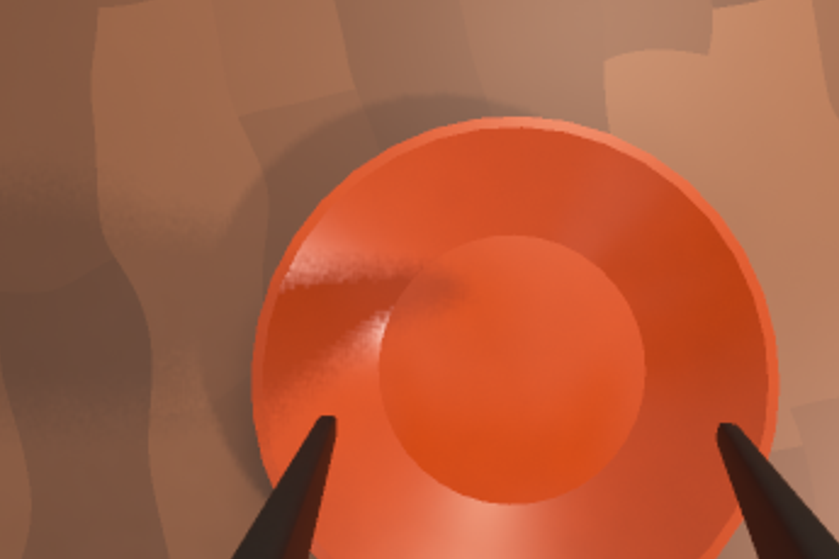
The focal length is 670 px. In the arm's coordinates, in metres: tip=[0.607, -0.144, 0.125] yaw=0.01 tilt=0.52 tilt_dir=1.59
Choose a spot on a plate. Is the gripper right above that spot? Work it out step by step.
Plate: at (516, 380)
Spot straight below the gripper: (512, 387)
Gap right in the picture ≈ 0.001 m
Gap up in the picture ≈ 0.002 m
Picture right, in the arm's axes = (cos(yaw), sin(yaw)) = (cos(0.01), sin(0.01)) = (1.000, 0.010)
Picture up, in the arm's axes = (-sin(yaw), cos(yaw)) = (-0.010, 1.000)
Move = gap right × picture right + gap up × picture up = 0.001 × (1.000, 0.010) + 0.002 × (-0.010, 1.000) = (0.001, 0.002) m
Goal = tip + move = (0.607, -0.144) + (0.001, 0.002) = (0.608, -0.142) m
Distance to move = √(0.001² + 0.002²) = 0.002 m
Lined up (within 0.02 m)? 0.002 < 0.02, so yes
